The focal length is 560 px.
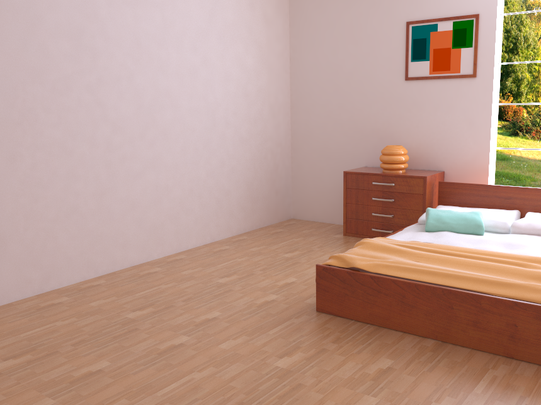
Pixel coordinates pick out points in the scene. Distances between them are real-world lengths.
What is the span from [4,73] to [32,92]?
212 millimetres

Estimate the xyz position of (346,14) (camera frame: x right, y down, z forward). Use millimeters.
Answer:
(730, -1821, 5409)

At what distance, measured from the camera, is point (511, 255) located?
3260 mm

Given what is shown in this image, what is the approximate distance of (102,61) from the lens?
4.07 m

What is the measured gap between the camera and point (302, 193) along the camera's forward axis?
19.8 feet

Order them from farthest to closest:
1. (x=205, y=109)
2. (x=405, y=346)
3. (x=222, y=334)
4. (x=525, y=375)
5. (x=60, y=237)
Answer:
(x=205, y=109)
(x=60, y=237)
(x=222, y=334)
(x=405, y=346)
(x=525, y=375)

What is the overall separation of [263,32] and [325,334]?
344cm

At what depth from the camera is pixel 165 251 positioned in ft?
15.5

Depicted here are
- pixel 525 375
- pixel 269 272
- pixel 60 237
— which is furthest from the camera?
pixel 269 272

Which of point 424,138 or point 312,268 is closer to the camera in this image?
point 312,268

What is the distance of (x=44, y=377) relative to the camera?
2639mm

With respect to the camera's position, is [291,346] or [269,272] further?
[269,272]

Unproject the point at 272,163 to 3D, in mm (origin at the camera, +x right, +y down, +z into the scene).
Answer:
(20, -402, 5802)

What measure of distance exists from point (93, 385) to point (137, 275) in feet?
5.54

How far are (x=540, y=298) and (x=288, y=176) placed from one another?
3647mm

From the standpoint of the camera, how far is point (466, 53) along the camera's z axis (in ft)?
15.7

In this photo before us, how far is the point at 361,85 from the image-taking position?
5426 mm

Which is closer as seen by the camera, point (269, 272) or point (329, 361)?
point (329, 361)

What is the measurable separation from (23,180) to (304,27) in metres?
3.27

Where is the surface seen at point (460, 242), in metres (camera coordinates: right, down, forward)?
(1.27, 0.27, 3.73)

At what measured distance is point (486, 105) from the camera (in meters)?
4.74

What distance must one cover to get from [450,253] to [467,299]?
1.92ft

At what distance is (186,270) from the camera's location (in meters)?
4.30
